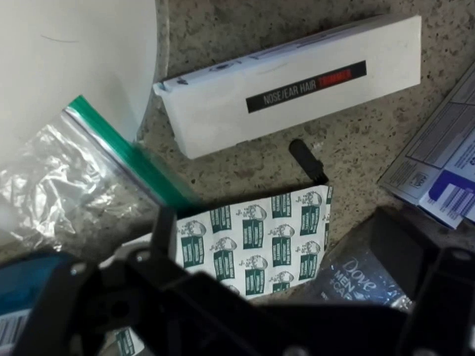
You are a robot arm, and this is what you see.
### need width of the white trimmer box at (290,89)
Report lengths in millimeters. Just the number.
46

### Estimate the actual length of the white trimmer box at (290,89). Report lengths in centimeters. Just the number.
16

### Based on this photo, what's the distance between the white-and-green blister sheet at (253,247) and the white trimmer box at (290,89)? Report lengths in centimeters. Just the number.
13

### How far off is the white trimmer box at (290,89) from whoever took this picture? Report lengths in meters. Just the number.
0.21

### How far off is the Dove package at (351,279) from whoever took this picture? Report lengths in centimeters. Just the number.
29

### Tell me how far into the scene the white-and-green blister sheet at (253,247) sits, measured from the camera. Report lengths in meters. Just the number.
0.28

